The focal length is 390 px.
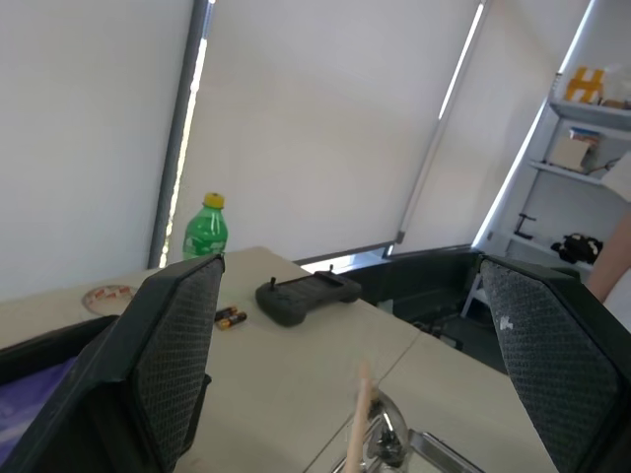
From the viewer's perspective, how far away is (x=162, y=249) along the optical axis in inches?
35.18

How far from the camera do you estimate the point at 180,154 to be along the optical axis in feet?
2.801

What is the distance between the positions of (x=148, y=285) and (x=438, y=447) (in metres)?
0.224

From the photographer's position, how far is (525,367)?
3.23 inches

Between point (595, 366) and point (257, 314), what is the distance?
1.860 feet

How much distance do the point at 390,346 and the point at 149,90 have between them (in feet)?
2.106

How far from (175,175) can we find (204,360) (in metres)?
0.835

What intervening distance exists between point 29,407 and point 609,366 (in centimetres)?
35.1

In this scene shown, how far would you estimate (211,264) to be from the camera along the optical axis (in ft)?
0.315

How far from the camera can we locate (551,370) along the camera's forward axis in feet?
0.242

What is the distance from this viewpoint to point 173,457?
7.1 centimetres

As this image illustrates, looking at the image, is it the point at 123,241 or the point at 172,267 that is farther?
the point at 123,241

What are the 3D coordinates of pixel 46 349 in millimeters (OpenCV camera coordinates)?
(-225, 92, 324)

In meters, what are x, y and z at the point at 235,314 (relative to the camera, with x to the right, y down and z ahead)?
(-0.118, 0.110, 0.573)

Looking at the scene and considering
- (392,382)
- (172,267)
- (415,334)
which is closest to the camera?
(172,267)

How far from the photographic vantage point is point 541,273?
0.082m

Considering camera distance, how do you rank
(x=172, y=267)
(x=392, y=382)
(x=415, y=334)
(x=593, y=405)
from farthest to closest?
(x=415, y=334), (x=392, y=382), (x=172, y=267), (x=593, y=405)

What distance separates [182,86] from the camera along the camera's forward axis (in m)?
0.796

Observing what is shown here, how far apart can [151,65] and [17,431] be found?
2.145 feet

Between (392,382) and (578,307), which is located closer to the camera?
(578,307)

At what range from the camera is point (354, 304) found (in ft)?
2.454

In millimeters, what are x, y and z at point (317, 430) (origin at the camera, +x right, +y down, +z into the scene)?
(2, 203, 415)

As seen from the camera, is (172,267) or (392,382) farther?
(392,382)
